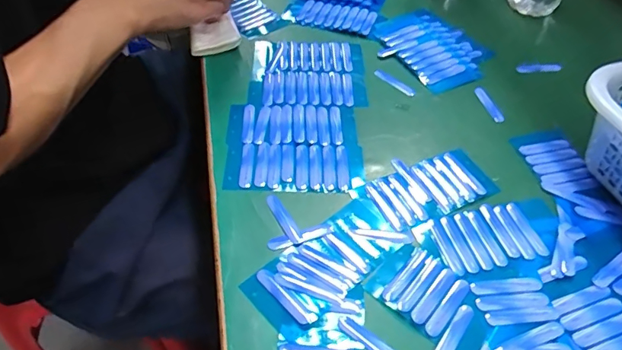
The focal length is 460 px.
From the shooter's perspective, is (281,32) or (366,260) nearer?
(366,260)

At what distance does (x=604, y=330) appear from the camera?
314 millimetres

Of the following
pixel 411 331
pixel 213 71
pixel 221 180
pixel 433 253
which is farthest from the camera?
pixel 213 71

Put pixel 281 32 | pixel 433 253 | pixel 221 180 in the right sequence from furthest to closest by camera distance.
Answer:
pixel 281 32
pixel 221 180
pixel 433 253

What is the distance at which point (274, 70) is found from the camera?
48.7cm

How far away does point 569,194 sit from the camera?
1.282ft

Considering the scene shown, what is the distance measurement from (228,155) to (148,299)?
22.6cm

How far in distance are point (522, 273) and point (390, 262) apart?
0.10m

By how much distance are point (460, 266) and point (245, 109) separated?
24.0cm

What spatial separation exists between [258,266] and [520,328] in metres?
0.18

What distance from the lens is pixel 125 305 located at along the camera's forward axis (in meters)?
0.53

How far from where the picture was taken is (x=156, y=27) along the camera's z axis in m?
0.44

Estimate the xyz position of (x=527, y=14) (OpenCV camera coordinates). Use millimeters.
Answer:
(282, -210, 598)

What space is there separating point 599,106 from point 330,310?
0.27 m

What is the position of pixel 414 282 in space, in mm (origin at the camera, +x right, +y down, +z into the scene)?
(74, 77, 329)

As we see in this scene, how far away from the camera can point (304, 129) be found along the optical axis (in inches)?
16.84

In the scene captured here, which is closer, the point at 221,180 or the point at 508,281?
the point at 508,281

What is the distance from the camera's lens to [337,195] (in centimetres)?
37.7

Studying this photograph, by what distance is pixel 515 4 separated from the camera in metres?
0.61

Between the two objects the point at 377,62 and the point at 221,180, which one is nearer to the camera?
the point at 221,180

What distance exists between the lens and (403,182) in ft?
1.28

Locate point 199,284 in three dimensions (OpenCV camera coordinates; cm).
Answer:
(-12.2, 12.0, 50.0)

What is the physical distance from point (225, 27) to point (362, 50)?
0.514ft
